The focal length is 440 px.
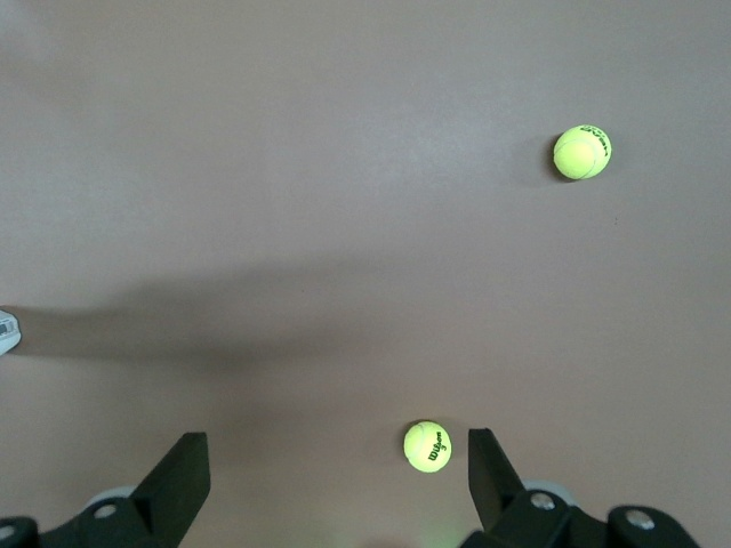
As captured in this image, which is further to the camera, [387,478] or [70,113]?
[387,478]

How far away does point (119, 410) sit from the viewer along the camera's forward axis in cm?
67.9

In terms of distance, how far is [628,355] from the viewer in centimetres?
65.1

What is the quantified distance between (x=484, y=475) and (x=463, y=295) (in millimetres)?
521

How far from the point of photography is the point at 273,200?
616mm

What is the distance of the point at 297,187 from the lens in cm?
61.3

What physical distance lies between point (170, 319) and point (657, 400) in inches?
29.15

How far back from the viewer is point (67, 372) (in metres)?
0.668

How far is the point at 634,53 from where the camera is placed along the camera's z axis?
1.878 feet

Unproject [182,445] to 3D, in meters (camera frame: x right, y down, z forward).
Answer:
(-0.081, 0.074, 0.191)

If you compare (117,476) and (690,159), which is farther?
(117,476)

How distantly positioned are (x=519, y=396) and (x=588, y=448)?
0.143 meters

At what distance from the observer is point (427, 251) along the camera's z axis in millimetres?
627

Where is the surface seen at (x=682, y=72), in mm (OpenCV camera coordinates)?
(413, -268, 576)

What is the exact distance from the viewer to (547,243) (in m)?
0.622

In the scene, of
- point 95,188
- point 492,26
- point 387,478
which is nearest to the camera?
point 492,26

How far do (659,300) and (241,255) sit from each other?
60.7 cm
